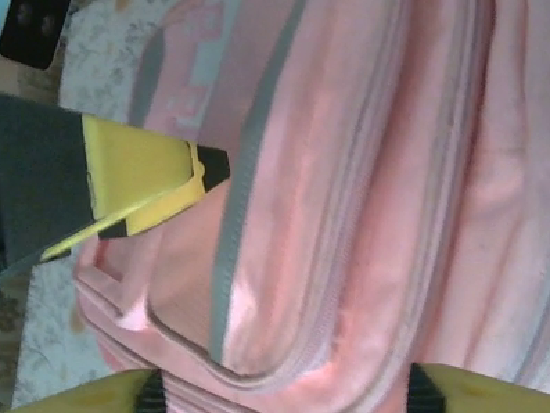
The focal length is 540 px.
Find the distance between the spot at pixel (81,6) and the spot at pixel (351,395).
[A] 1445 millimeters
[B] 777 millimeters
B
Find the distance between the spot at pixel (219,81) and the spot at pixel (516,255).
[A] 142 millimeters
[B] 88 millimeters
[C] 229 millimeters
C
Find the distance between the spot at pixel (194,119) and the spot at pixel (94,171).
[A] 345 millimeters
[B] 188 millimeters
B
If I'm looking through this camera, how far away is the spot at pixel (219,81)?
[A] 350 millimeters
[B] 768 millimeters
[C] 159 millimeters
A
Along the viewing direction, how far away is the spot at pixel (94,171)?
[A] 177 millimeters
[B] 312 millimeters
A
From the camera, how far is the spot at pixel (351,395)?
[A] 681 millimeters
[B] 391 millimeters
[C] 224 millimeters
C
Let me know the depth of the spot at pixel (194,119).
[A] 923 millimeters
[B] 575 millimeters
[C] 359 millimeters
C
